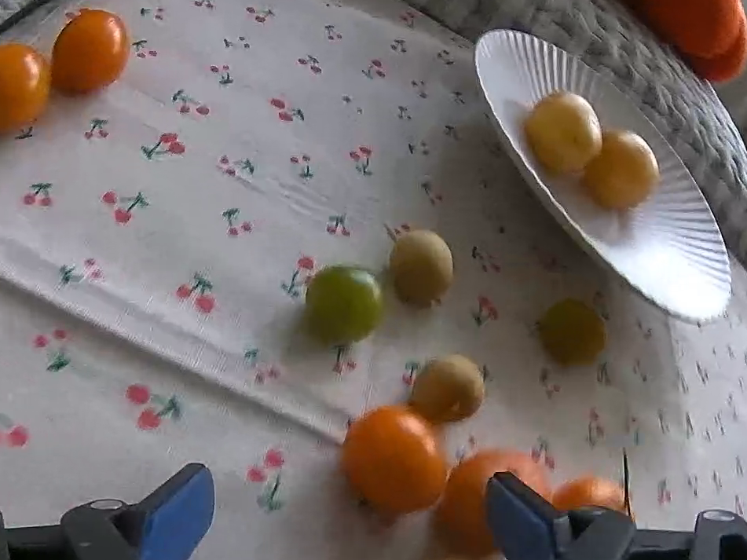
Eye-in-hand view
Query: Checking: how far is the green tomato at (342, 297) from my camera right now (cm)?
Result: 19.6 cm, roughly.
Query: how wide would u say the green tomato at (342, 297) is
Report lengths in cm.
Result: About 2.6 cm, judging by the image.
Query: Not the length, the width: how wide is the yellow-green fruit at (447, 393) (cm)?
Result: Just about 2.6 cm.
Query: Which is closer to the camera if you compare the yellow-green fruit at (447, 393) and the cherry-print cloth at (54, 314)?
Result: The cherry-print cloth is the nearer one.
